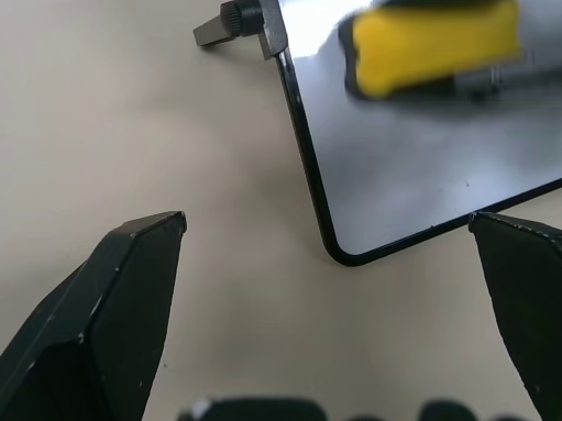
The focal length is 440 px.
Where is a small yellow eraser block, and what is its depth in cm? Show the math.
Position in the image: (408, 45)
Edge pixels: (433, 7), (441, 77)
Size in pixels = √((441 - 433)² + (77 - 7)²) = 70 px
Actual size ≈ 2.8 cm
Depth = focal length · actual size / size in pixels = 440 · 2.8 / 70 = 17.6 cm
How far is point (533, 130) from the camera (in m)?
0.201
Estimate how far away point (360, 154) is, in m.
0.178
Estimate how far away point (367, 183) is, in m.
0.180
